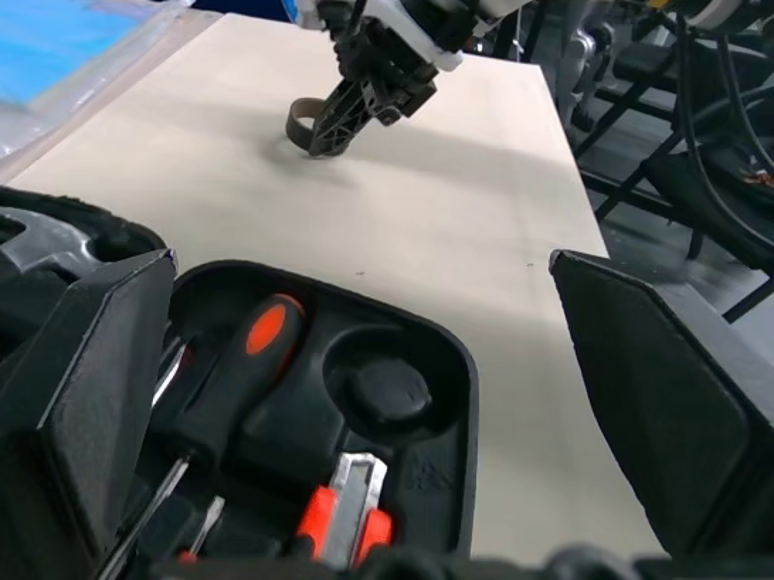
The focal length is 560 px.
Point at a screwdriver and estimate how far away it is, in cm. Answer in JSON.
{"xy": [253, 360], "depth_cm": 21.8}
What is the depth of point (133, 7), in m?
0.600
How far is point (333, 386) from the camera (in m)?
0.231
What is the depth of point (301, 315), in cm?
24.8
